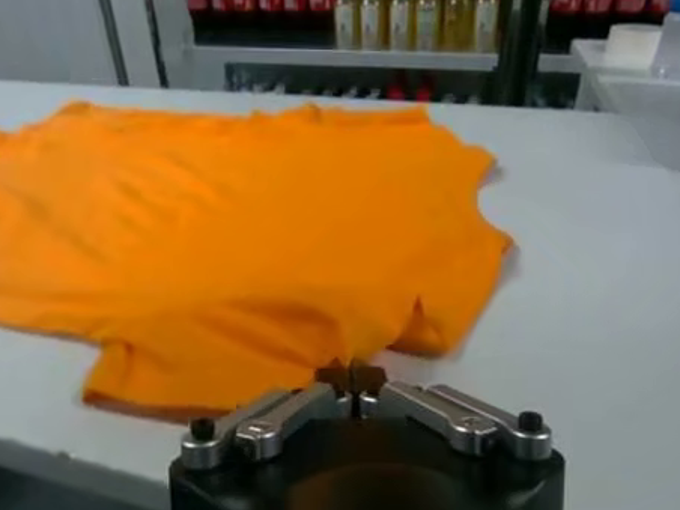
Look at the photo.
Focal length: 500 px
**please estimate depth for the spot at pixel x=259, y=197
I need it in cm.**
43.5

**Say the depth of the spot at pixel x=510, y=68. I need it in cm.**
118.7

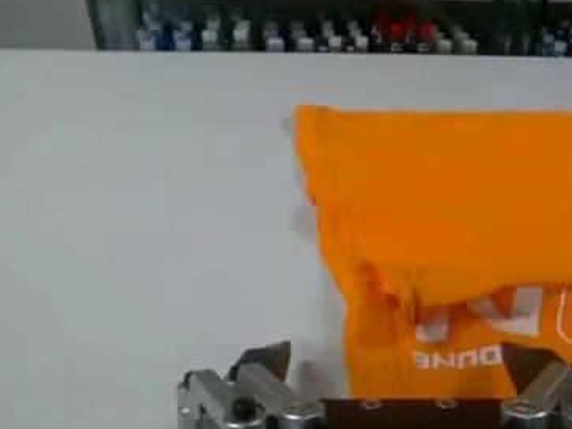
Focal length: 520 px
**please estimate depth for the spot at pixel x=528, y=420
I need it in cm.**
14.9

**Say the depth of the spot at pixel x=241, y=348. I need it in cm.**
25.3

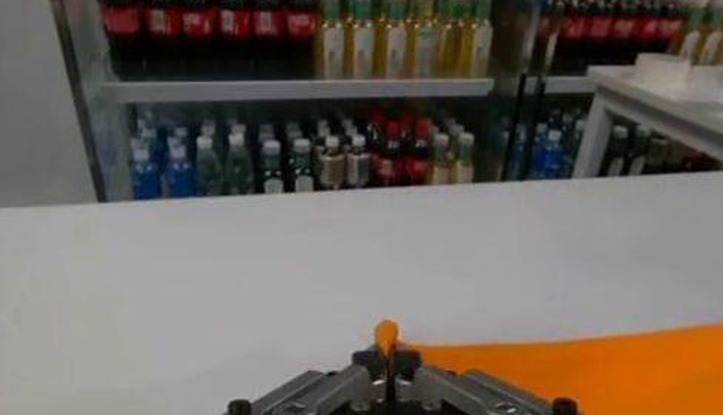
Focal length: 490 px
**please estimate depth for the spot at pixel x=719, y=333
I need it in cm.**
30.6

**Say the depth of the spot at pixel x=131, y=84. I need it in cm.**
101.4

